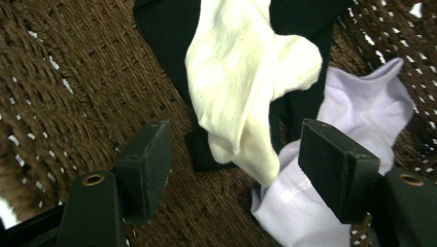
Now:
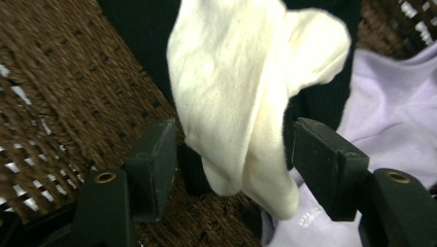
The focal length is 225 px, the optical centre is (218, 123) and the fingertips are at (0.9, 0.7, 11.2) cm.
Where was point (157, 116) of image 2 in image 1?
[172, 110]
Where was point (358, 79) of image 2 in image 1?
[331, 89]
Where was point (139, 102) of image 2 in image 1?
[159, 97]
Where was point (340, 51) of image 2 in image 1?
[315, 66]
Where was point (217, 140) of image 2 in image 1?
[223, 119]
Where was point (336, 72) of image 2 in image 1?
[312, 82]
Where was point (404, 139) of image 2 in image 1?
[364, 136]
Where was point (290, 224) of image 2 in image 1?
[274, 198]
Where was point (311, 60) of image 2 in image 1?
[293, 70]
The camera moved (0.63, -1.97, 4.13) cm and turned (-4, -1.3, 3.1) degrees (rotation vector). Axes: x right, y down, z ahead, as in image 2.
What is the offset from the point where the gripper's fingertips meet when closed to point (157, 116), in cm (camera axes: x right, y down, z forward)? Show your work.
Match in image 1: (172, 110)
Lens distortion: small
Without the rotation = (172, 110) rotated by (4, 1.3, -3.1) degrees = (176, 97)
Disparity in x = 176 − 157 = 19 px
Pixels from centre = 176 − 218 = -42 px
Depth = (focal length × move right − pixels from centre × move ahead) ÷ disparity = (225 × 0.63 − (-42) × 4.13) ÷ 19 = (141.75 − (-173.46)) ÷ 19 = 315.21 ÷ 19 = 16.6 cm
Right of the camera = (x − centre x) × depth ÷ focal length = (157 − 218) × 16.6 ÷ 225 = -4.5 cm
Down from the camera = (y − centre y) × depth ÷ focal length = (116 − 123) × 16.6 ÷ 225 = -0.5 cm
From the fingertips = (right, down, depth) − fingertips = (-4.5, -0.5, 16.6) − (0.9, 0.7, 11.2) = (-5.4, -1.2, 5.4) cm
Would the fingertips close on that exact spot? no
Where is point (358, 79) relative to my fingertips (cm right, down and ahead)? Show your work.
Match in image 1: (331, 89)
Lens distortion: small
Without the rotation = (331, 89) rotated by (4, 1.3, -3.1) degrees = (337, 66)
Disparity in x = 337 − 358 = -21 px
Pixels from centre = 337 − 218 = 119 px
Depth = (focal length × move right − pixels from centre × move ahead) ÷ disparity = (225 × 0.63 − 119 × 4.13) ÷ (-21) = (141.75 − 491.47) ÷ (-21) = -349.72 ÷ (-21) = 16.7 cm
Right of the camera = (x − centre x) × depth ÷ focal length = (358 − 218) × 16.7 ÷ 225 = 10.4 cm
Down from the camera = (y − centre y) × depth ÷ focal length = (79 − 123) × 16.7 ÷ 225 = -3.3 cm
From the fingertips = (right, down, depth) − fingertips = (10.4, -3.3, 16.7) − (0.9, 0.7, 11.2) = (9.5, -4.0, 5.5) cm
Would the fingertips close on that exact spot? no
